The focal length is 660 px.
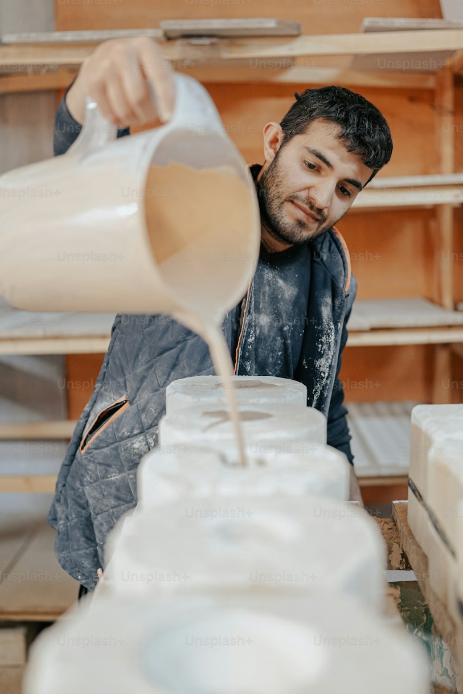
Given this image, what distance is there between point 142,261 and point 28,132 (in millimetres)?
1883

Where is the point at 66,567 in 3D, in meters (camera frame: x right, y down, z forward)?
(-0.34, 0.45, 1.35)

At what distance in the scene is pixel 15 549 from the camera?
7.28ft

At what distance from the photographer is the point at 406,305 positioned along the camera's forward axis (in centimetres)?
214

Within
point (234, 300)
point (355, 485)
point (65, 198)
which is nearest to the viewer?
point (65, 198)

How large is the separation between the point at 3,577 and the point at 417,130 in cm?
201

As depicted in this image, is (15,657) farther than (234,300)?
Yes

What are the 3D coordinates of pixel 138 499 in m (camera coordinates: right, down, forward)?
(-0.17, 0.28, 1.22)

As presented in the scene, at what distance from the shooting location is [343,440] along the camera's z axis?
138 centimetres

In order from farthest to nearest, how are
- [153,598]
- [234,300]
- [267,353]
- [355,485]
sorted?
[267,353]
[355,485]
[234,300]
[153,598]

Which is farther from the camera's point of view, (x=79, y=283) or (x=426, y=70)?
(x=426, y=70)

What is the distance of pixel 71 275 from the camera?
68cm

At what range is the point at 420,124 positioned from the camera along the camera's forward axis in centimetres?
225

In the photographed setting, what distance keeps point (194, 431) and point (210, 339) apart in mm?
113

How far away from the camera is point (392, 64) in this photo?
2056mm

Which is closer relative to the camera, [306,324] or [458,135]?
[306,324]

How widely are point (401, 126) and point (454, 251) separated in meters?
0.47

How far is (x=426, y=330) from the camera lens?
1896 mm

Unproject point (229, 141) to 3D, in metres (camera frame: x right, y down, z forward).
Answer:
(0.00, -0.22, 0.70)

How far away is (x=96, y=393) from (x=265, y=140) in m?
0.68

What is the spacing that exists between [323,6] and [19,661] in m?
2.29

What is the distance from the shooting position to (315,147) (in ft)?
4.38

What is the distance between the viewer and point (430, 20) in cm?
168
